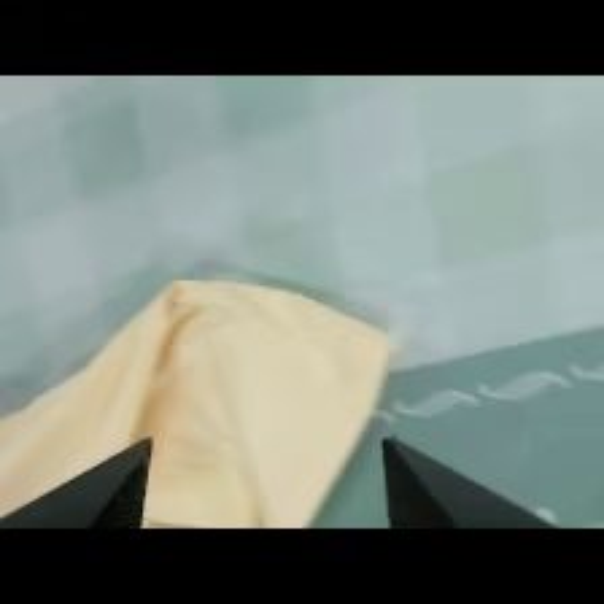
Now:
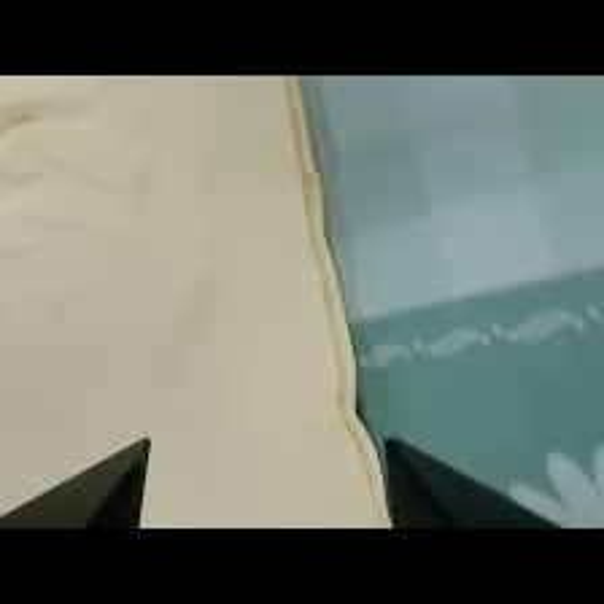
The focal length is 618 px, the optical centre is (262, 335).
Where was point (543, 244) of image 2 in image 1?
[452, 333]
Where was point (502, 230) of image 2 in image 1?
[416, 321]
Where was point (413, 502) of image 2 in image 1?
on the gripper
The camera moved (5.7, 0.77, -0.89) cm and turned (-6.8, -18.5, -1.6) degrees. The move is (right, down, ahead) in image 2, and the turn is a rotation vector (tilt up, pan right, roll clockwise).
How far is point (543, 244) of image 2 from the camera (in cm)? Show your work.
In image 1: (452, 333)
Lens distortion: small
With the camera's turn undone = (452, 333) rotated by (6.8, 18.5, 1.6) degrees = (708, 261)
Parallax in x = 708 - 543 = 165 px
Pixels from centre = 708 - 262 = 446 px
Depth = (focal length * move right - pixels from centre * move ahead) / parallax = (618 * 5.7 - 446 * (-0.89)) / 165 = (3522.6 - (-396.94)) / 165 = 3919.54 / 165 = 23.8 cm
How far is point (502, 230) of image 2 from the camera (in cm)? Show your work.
In image 1: (416, 321)
Lens distortion: small
With the camera's turn undone = (416, 321) rotated by (6.8, 18.5, 1.6) degrees = (660, 247)
Parallax in x = 660 - 502 = 158 px
Pixels from centre = 660 - 262 = 398 px
Depth = (focal length * move right - pixels from centre * move ahead) / parallax = (618 * 5.7 - 398 * (-0.89)) / 158 = (3522.6 - (-354.22)) / 158 = 3876.82 / 158 = 24.5 cm
